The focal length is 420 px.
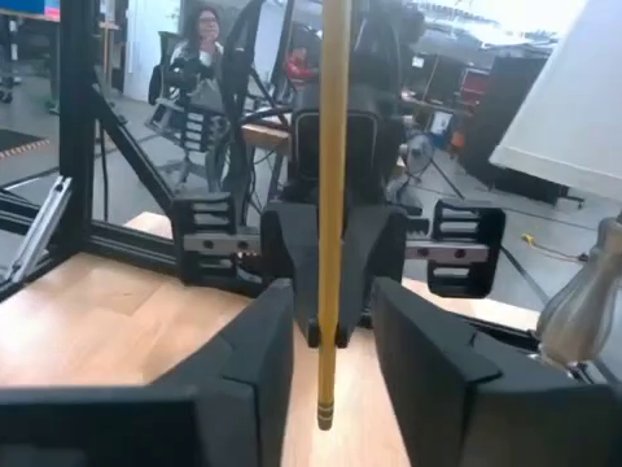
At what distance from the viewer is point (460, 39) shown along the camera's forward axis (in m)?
4.043

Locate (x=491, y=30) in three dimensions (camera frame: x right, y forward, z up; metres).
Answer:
(1.689, 3.959, 1.898)

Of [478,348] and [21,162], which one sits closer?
[478,348]

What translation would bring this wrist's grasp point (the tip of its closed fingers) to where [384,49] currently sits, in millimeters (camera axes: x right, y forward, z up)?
(40, 160, 135)

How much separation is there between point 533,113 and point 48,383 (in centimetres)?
49.2

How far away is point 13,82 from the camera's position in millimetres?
3633

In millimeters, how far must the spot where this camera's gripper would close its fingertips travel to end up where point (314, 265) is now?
87

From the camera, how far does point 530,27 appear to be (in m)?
3.879

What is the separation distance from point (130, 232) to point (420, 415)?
0.624 meters

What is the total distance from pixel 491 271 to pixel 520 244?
3803 mm

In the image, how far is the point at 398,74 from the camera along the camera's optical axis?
0.273 m

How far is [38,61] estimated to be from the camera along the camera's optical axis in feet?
11.922

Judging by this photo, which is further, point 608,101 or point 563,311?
point 563,311

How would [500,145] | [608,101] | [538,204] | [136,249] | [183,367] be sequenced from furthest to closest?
[538,204]
[136,249]
[500,145]
[608,101]
[183,367]

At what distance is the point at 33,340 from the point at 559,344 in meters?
0.528

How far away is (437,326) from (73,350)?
0.447m

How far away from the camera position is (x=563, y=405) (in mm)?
43

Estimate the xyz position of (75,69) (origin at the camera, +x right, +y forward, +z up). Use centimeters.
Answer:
(-28.5, 49.7, 19.9)

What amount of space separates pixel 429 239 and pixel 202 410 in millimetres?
230

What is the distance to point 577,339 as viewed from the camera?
1.339 ft

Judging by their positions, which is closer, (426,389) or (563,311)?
(426,389)

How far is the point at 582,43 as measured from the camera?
338 millimetres

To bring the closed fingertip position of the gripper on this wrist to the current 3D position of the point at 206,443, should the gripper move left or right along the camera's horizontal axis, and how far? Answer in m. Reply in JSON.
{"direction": "left", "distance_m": 0.017}

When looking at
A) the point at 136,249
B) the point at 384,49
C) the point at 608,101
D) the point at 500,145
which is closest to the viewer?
the point at 384,49

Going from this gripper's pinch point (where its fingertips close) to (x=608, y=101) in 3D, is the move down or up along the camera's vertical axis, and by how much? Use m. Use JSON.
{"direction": "up", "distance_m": 0.114}

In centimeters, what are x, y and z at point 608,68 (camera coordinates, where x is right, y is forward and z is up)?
(22.2, 31.9, 12.4)

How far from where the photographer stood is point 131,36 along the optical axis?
415.7 cm
